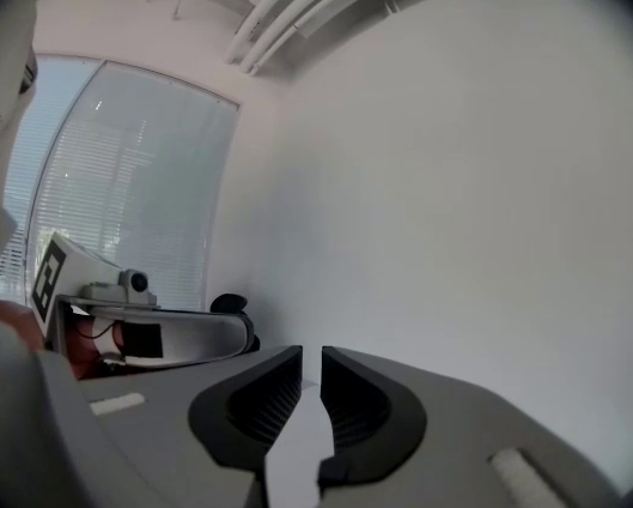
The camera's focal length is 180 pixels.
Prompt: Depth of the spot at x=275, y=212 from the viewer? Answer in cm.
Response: 102.8 cm

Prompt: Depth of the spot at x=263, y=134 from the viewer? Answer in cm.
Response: 124.6 cm

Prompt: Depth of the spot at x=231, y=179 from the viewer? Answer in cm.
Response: 110.7 cm

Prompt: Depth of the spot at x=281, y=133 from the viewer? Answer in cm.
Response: 113.5 cm

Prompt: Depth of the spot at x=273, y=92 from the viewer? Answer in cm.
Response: 126.3 cm

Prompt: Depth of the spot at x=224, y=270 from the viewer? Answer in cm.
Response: 109.1 cm

